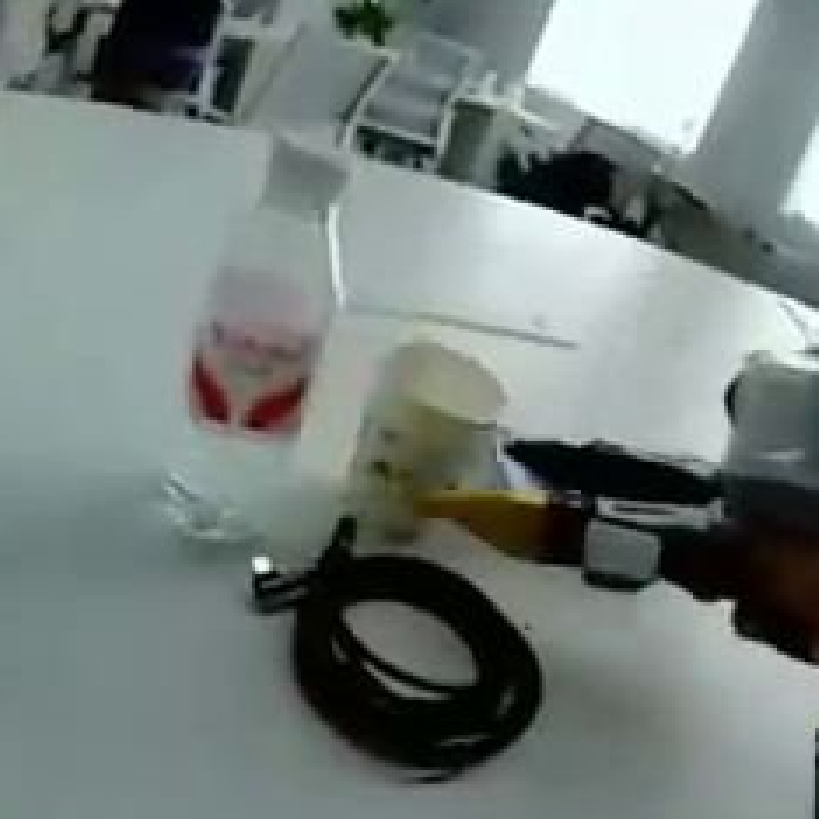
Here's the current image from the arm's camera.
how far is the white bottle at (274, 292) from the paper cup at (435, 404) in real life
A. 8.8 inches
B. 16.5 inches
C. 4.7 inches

C

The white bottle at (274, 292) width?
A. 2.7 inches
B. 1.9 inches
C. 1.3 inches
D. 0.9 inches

B

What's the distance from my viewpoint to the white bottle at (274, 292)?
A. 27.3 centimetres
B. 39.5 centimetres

A

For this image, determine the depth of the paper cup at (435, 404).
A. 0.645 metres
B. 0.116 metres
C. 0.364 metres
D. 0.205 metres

C

